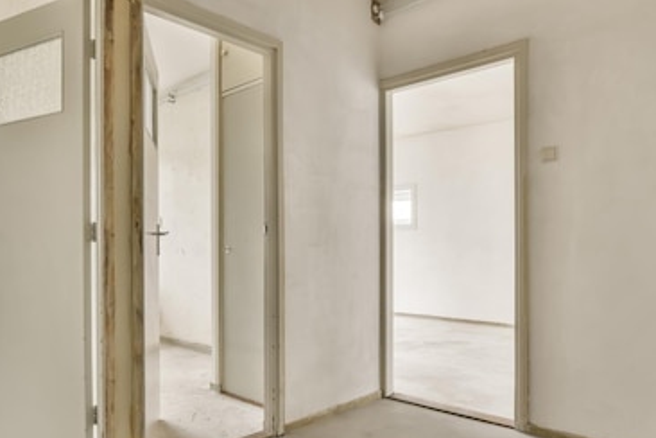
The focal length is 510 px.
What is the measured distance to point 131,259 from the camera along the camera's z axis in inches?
84.5

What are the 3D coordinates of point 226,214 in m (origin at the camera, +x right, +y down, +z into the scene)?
(-0.76, -0.03, 3.70)

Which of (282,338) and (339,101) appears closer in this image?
(282,338)

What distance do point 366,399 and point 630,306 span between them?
163cm

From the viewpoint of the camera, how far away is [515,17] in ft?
10.6

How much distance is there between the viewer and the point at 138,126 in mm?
2205

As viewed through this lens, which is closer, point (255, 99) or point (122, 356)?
point (122, 356)

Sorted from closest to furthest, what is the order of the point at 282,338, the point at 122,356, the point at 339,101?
the point at 122,356 < the point at 282,338 < the point at 339,101

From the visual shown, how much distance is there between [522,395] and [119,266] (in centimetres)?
237

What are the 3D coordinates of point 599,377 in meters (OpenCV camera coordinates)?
(1.40, 0.85, 2.86)

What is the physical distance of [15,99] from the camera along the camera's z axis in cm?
227

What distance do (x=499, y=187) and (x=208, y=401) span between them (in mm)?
5400

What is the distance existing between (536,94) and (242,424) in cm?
257

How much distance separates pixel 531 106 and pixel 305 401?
2153mm

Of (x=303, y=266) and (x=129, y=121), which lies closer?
(x=129, y=121)

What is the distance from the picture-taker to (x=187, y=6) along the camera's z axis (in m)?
2.45

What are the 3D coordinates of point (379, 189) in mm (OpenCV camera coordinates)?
(341, -199, 3747)

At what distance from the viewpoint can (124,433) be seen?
206 centimetres

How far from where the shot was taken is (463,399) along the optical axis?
3664mm

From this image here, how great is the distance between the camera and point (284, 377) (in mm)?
2863

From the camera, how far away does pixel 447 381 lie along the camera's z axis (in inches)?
164

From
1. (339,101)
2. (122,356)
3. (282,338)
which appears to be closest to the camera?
(122,356)

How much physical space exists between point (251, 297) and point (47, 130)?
1797 millimetres
